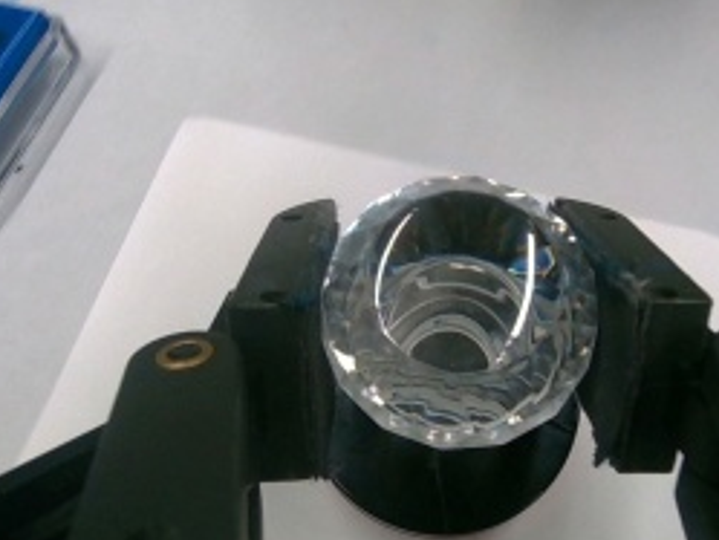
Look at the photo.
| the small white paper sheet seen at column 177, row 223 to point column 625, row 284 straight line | 113 mm |
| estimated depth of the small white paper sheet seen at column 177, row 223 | 160 mm |
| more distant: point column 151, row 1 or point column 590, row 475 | point column 151, row 1 |
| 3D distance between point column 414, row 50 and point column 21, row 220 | 114 mm |
